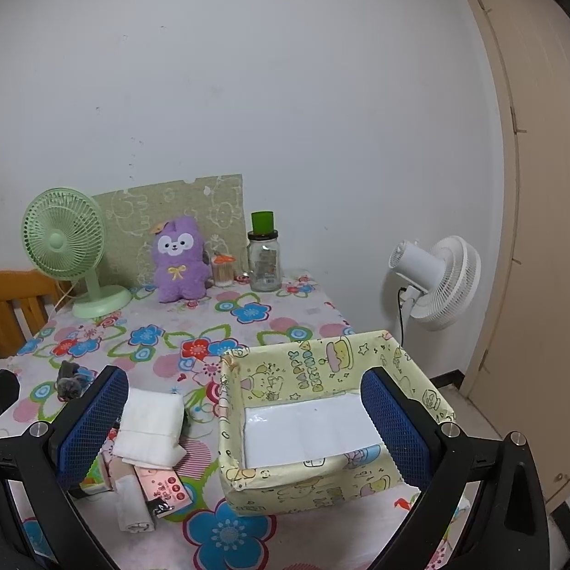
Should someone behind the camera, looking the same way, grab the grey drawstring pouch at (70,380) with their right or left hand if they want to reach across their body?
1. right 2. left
1

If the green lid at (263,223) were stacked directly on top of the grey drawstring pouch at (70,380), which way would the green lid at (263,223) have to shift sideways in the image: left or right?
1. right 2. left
2

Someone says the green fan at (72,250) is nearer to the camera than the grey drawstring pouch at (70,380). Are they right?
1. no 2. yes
1

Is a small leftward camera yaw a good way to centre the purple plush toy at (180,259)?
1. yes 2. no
1

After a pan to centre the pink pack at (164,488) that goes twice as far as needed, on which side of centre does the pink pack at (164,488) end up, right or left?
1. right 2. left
1

